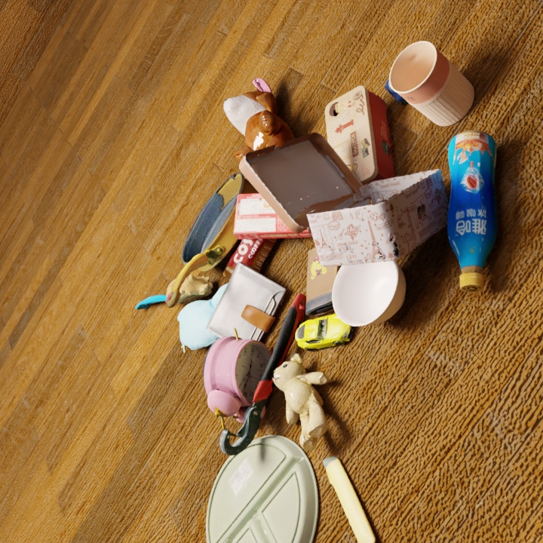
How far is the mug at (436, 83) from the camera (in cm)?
101.9
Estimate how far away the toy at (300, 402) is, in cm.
100.4
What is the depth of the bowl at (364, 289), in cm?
97.5
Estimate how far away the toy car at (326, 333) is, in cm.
104.7
